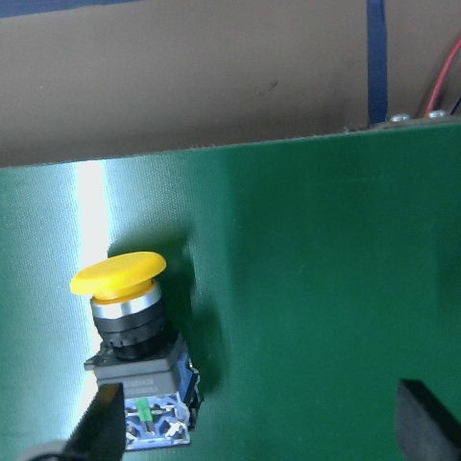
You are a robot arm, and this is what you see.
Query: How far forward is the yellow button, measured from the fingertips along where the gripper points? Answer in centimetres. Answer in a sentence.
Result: Depth-wise, along the approach, the yellow button lies in front of the fingers by 1.9 centimeters.
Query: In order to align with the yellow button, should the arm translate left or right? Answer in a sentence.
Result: Compared with the jaws, the yellow button is off to the left.
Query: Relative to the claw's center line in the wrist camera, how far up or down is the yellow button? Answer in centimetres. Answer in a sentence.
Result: The gripper's vertical error to the yellow button, expressed in its own frame, is 3.7 centimeters up.
